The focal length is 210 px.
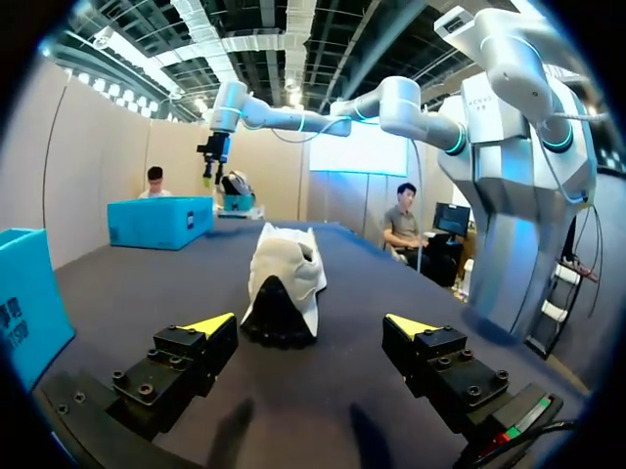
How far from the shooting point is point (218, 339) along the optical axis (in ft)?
0.26

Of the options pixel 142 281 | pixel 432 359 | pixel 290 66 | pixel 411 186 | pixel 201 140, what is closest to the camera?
pixel 432 359

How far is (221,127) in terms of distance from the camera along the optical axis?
553mm

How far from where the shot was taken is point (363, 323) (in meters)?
0.27

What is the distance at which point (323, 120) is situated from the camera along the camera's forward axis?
0.77 meters

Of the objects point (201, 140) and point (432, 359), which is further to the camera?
point (201, 140)

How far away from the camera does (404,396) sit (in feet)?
0.46

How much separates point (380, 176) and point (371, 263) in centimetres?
194.0

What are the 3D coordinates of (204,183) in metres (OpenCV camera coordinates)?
(-0.356, -0.187, 0.609)

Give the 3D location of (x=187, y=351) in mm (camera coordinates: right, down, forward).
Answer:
(-45, 40, 57)

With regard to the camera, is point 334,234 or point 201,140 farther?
point 201,140

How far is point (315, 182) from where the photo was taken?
2.44 metres

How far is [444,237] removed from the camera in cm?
198.0

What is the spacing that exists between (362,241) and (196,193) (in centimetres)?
251.5

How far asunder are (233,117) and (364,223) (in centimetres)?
203.9

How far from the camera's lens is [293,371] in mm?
177

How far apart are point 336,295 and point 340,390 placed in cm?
20.4

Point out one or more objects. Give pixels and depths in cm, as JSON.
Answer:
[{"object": "sneaker", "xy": [285, 283], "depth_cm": 20.4}]
